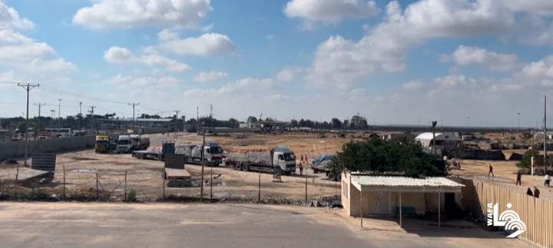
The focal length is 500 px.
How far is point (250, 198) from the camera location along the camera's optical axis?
103 feet

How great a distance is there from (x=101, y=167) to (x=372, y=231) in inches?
1529

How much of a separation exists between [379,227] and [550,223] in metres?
7.42

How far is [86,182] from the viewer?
134ft

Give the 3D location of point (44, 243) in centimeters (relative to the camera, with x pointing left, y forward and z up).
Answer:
(900, 1945, -464)

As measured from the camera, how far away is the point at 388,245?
66.1 ft

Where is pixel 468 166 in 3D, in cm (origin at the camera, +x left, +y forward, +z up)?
(-2424, 6353, -534)

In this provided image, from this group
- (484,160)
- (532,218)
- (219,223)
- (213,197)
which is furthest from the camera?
(484,160)

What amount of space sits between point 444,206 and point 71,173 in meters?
34.6

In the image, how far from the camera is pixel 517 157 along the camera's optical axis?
243 ft

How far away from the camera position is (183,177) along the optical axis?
3894cm

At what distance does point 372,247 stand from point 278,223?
5.57 m

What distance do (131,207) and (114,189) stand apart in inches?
335

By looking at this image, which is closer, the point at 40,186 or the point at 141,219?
the point at 141,219

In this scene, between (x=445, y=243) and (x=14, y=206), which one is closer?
(x=445, y=243)

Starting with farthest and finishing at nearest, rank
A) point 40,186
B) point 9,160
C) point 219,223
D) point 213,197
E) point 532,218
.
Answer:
point 9,160 → point 40,186 → point 213,197 → point 219,223 → point 532,218

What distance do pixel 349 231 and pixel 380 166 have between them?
28.3 feet

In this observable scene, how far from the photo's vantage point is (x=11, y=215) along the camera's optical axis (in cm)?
2520

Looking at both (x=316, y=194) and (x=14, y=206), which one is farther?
(x=316, y=194)

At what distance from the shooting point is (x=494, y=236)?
2220cm

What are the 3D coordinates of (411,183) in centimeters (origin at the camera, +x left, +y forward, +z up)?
(-666, 2483, -296)

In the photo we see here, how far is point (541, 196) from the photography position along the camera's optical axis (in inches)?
1433

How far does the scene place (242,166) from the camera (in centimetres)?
5350
